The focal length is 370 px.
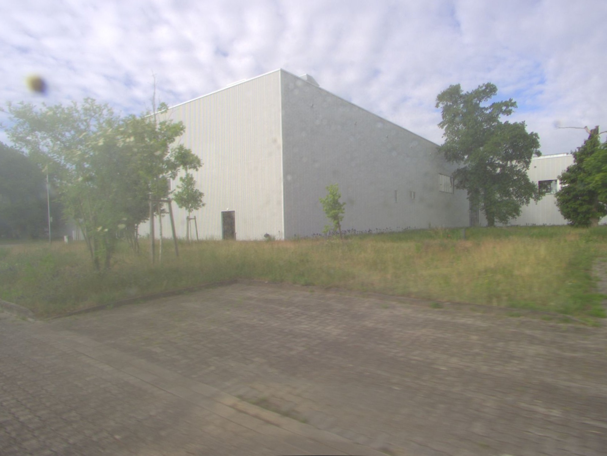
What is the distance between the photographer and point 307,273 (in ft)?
30.0

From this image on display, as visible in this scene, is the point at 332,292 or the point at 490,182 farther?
the point at 490,182

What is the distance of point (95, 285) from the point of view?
775cm

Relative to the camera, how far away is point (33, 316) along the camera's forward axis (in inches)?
256

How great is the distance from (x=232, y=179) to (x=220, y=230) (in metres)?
5.06

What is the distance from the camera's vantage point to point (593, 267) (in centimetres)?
1029

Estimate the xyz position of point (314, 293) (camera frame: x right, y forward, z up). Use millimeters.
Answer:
(244, 7875, -1325)

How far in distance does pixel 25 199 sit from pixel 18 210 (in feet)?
6.82

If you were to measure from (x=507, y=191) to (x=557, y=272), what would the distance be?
5412cm

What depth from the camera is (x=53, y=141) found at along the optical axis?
8.34 meters

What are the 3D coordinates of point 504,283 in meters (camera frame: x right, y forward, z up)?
(4.32, 7.81, -1.14)

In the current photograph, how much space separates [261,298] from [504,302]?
4.59 metres

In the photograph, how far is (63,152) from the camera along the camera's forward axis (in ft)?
27.2

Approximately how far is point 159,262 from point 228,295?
8.24 feet

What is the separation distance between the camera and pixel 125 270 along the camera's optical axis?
8630 mm

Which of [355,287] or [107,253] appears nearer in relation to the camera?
[355,287]

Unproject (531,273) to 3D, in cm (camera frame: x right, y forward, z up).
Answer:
(511, 811, -97)

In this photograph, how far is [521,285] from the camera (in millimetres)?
7544

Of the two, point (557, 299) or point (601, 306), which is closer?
point (601, 306)

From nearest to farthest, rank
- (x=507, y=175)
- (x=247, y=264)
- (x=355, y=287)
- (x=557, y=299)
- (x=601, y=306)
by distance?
1. (x=601, y=306)
2. (x=557, y=299)
3. (x=355, y=287)
4. (x=247, y=264)
5. (x=507, y=175)

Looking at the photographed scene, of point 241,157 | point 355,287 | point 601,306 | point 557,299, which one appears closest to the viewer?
point 601,306

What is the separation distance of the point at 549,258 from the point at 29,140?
1363cm

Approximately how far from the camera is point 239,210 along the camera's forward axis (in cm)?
3596
